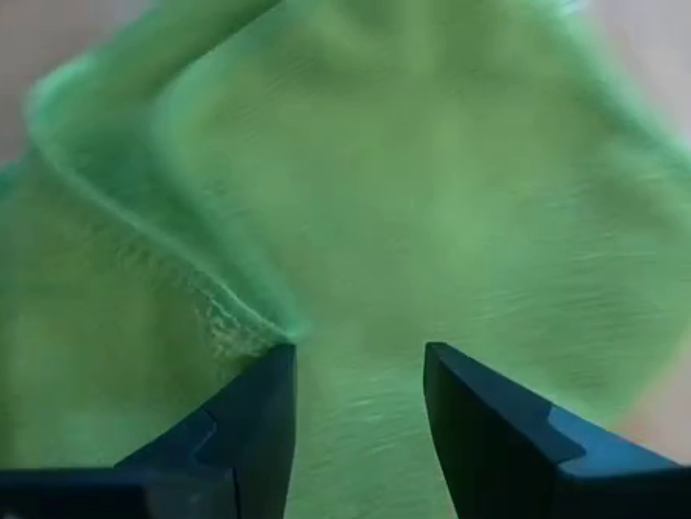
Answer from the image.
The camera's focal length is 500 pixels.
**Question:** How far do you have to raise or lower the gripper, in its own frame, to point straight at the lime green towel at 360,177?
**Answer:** Move the gripper 33 millimeters up.

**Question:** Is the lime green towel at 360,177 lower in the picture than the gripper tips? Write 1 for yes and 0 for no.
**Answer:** 0.

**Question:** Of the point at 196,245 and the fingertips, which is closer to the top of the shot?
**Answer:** The point at 196,245 is nearer the top of the shot than the fingertips.

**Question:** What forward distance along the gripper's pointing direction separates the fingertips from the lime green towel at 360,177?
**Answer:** I'd say 48 millimeters.

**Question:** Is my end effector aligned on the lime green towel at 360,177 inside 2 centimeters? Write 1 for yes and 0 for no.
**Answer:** 0

